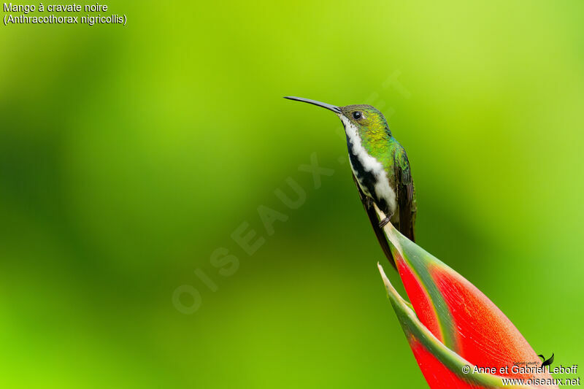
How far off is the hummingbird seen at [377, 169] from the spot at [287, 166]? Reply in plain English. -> Roughly 11.8 centimeters in a straight line.
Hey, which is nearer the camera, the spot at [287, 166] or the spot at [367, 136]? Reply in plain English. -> That's the spot at [367, 136].
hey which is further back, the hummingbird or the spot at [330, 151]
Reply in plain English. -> The spot at [330, 151], I'd say.
